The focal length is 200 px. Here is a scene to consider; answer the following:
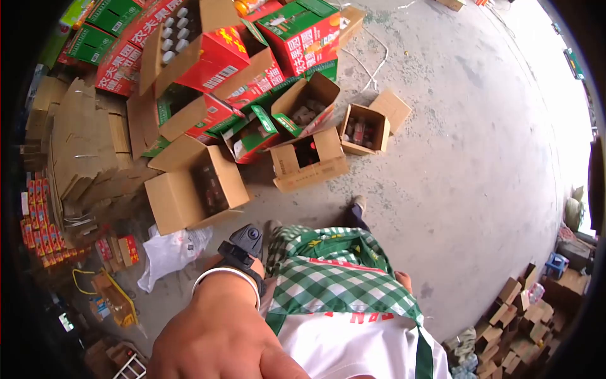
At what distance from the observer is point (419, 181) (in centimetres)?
118.5

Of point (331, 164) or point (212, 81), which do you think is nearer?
point (212, 81)

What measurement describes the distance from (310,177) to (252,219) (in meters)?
0.626

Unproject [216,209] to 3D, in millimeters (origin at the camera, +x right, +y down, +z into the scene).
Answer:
(-643, 163, 1279)

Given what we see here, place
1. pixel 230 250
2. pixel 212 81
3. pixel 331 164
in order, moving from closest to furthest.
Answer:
1. pixel 230 250
2. pixel 212 81
3. pixel 331 164

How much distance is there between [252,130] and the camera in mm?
1119

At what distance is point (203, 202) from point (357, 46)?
1.600m

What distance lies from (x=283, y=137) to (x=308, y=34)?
20.78 inches

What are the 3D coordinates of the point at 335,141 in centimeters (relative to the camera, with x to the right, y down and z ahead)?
(13.6, -21.6, 91.0)

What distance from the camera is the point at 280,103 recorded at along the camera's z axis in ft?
3.058

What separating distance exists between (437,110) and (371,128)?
62.4cm

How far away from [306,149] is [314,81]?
373mm

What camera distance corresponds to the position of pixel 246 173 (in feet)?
4.170

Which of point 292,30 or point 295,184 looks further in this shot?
point 295,184

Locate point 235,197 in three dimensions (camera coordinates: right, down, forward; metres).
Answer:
(-0.383, 0.062, 0.989)

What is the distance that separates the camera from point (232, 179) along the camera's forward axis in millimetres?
1013

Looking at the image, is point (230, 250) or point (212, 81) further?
point (212, 81)

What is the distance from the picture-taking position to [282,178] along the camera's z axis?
903 mm

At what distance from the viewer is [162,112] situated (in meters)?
0.626

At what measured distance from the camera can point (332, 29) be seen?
23.73 inches

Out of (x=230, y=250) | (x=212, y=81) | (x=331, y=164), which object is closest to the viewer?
(x=230, y=250)

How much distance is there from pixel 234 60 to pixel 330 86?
54.8 cm

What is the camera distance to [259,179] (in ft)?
4.186
